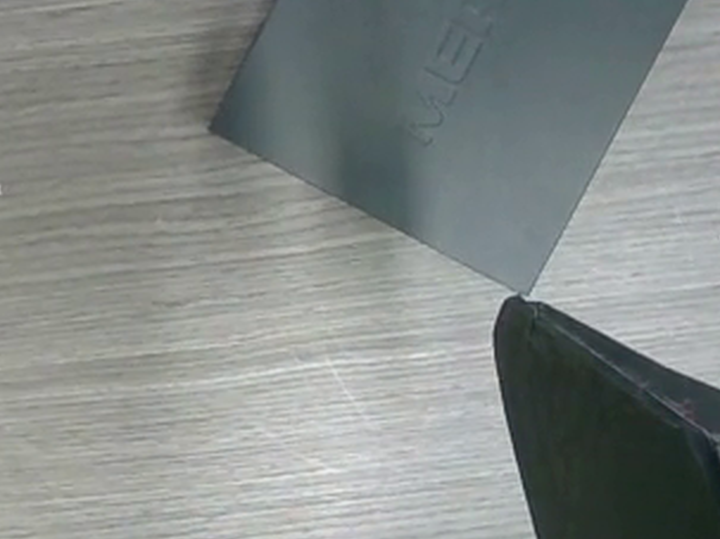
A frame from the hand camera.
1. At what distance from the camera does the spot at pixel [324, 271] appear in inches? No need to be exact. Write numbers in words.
eleven inches
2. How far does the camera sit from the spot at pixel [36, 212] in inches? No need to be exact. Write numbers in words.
ten inches
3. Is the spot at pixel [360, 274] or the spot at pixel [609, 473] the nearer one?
the spot at pixel [609, 473]
